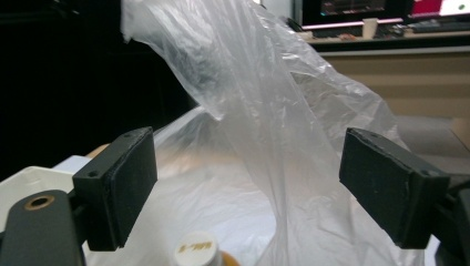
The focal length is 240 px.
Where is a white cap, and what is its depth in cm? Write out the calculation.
Location: (197, 249)
Opposite edges: (175, 248), (217, 248)
Apparent size = 217 - 175 = 42 px
Real size: about 2.8 cm
Distance = focal length * real size / apparent size = 240 * 2.8 / 42 = 16.0 cm
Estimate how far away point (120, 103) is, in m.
1.481
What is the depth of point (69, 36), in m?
1.242
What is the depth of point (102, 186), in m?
0.066
